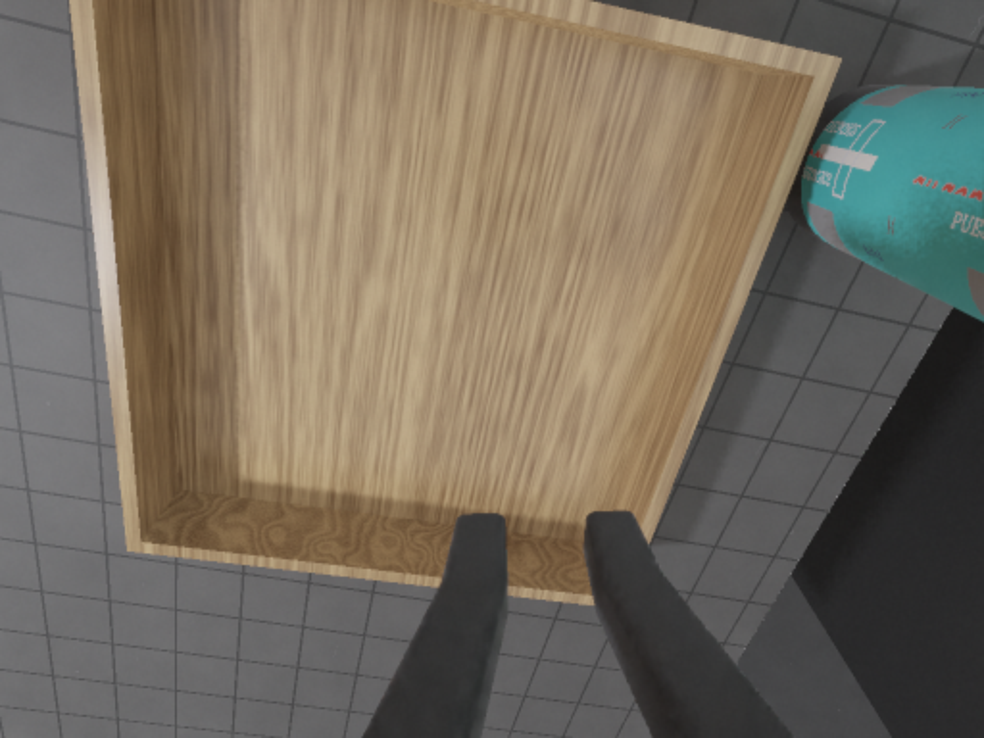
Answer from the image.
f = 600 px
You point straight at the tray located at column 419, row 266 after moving 38mm to the left and 11mm up.
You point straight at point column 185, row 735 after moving 199mm to the left and 287mm down.
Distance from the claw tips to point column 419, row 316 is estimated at 146mm.
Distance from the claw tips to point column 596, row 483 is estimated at 176mm.
